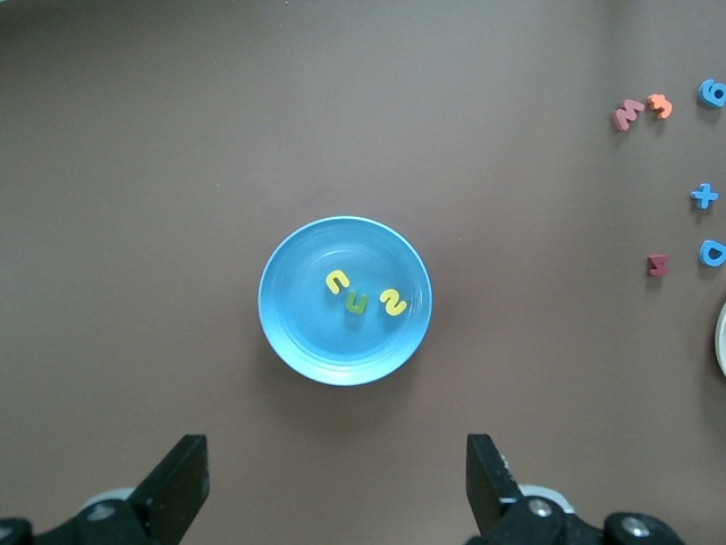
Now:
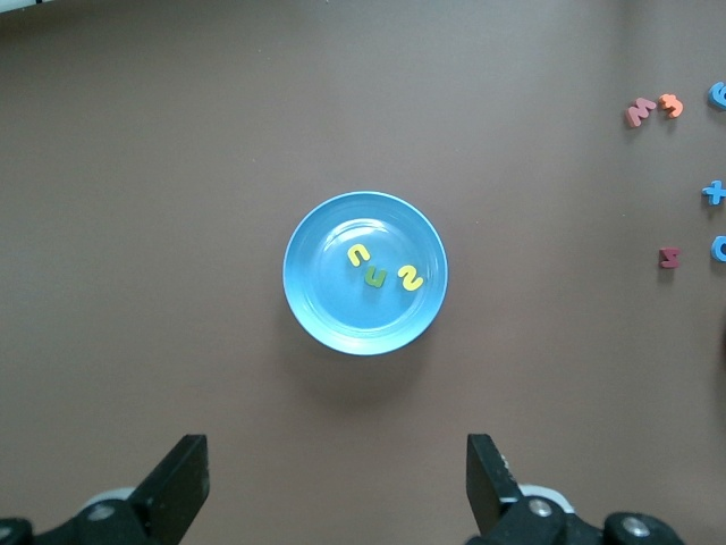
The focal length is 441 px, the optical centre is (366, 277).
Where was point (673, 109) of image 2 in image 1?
[662, 110]
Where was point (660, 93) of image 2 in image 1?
[649, 93]
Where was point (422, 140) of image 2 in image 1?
[399, 154]
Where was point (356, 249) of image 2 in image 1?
[335, 275]
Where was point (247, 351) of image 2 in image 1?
[227, 386]
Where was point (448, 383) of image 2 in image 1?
[437, 404]
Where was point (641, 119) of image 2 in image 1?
[629, 122]
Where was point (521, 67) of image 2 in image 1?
[502, 70]
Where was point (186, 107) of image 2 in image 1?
[138, 130]
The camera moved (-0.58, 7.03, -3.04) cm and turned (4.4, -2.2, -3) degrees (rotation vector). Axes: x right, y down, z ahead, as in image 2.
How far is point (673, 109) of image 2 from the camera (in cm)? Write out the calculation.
In image 1: (662, 110)
Lens distortion: small
Without the rotation = (662, 110) rotated by (-4.4, 2.2, 3) degrees = (687, 160)
Parallax in y = 160 - 109 = 51 px
Pixels from centre = 160 - 277 = -117 px
Depth = (focal length · move down - pixels from centre · move ahead) / parallax = (441 · 7.03 - (-117) · (-3.04)) / 51 = (3100.23 - 355.68) / 51 = 2744.55 / 51 = 53.8 cm
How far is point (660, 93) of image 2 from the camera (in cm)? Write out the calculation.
In image 1: (649, 93)
Lens distortion: small
Without the rotation = (649, 93) rotated by (-4.4, 2.2, 3) degrees = (674, 143)
Parallax in y = 143 - 93 = 50 px
Pixels from centre = 143 - 277 = -134 px
Depth = (focal length · move down - pixels from centre · move ahead) / parallax = (441 · 7.03 - (-134) · (-3.04)) / 50 = (3100.23 - 407.36) / 50 = 2692.87 / 50 = 53.9 cm
